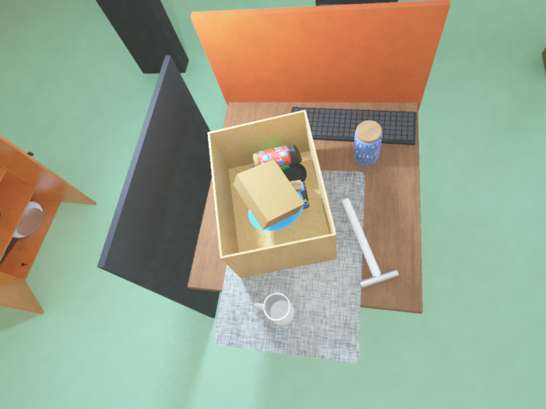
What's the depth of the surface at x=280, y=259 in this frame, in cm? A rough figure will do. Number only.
105
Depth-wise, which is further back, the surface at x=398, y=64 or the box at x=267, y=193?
surface at x=398, y=64
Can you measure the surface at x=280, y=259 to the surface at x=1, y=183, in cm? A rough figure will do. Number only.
200
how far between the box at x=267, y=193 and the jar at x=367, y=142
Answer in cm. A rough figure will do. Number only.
36
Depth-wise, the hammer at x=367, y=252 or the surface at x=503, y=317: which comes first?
hammer at x=367, y=252
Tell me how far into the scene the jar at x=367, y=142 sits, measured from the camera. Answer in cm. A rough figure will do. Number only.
113
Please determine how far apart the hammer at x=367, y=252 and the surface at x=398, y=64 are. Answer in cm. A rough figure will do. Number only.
59
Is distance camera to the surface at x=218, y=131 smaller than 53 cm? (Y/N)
N
